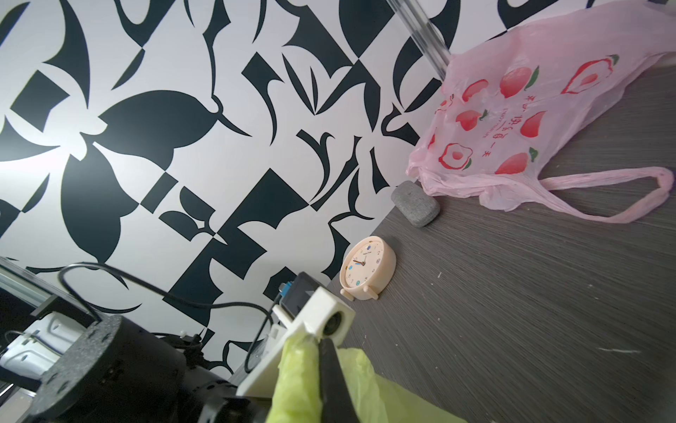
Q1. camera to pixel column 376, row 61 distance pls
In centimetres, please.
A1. About 57.7 centimetres.

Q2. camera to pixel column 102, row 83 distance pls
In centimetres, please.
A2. About 47.9 centimetres.

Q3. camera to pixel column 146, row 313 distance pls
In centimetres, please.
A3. About 59.8 centimetres.

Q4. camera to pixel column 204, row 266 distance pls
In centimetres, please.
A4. About 60.1 centimetres.

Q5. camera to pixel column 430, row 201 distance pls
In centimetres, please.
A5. About 44.4 centimetres.

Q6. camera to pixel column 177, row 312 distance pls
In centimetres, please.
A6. About 61.4 centimetres.

